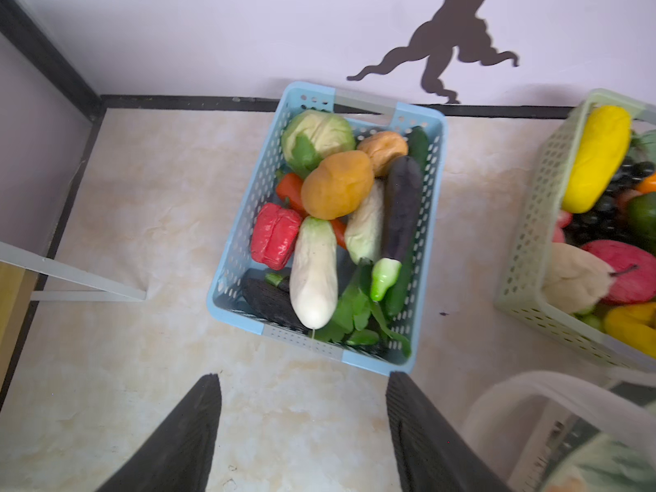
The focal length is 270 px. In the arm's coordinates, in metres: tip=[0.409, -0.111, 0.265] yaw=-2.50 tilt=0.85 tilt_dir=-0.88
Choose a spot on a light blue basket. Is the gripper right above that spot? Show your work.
Light blue basket: at (239, 255)
Going straight down, the gripper lands at: (308, 362)
Error right in the picture ≈ -0.080 m
Error up in the picture ≈ 0.112 m
Picture right, in the arm's axes = (cos(yaw), sin(yaw)) = (cos(-2.50), sin(-2.50)) = (-0.801, -0.598)
Picture up, in the arm's axes = (-sin(yaw), cos(yaw)) = (0.598, -0.801)
Move = error right · picture right + error up · picture up = -0.080 · (-0.801, -0.598) + 0.112 · (0.598, -0.801) = (0.131, -0.042) m
New position = tip + move = (0.409, -0.111) + (0.131, -0.042) = (0.540, -0.153) m
Distance to move = √(0.131² + (-0.042)²) = 0.138 m
Lined up (within 0.02 m)? 0.138 ≥ 0.02, so no
